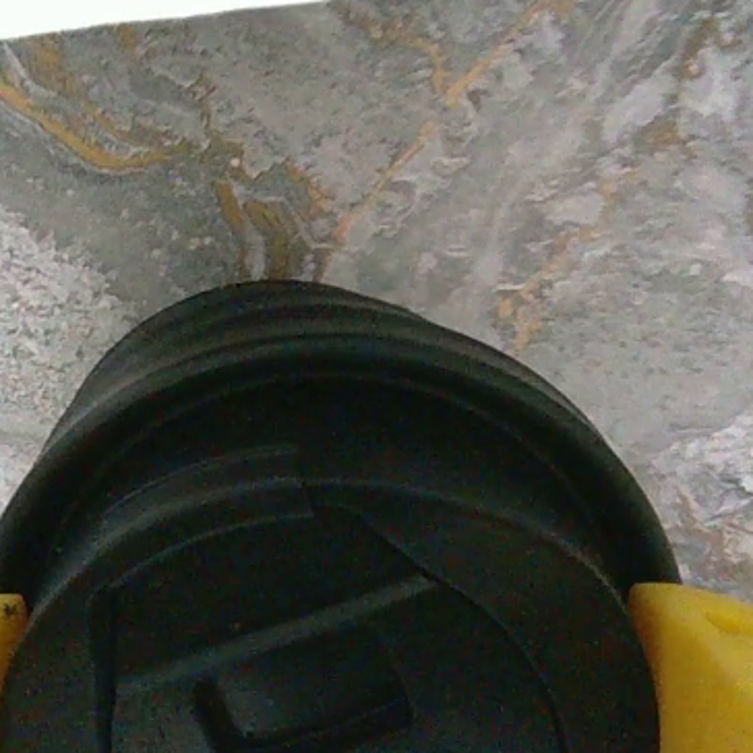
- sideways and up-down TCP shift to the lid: left by 0.0 centimetres, up by 1.7 centimetres
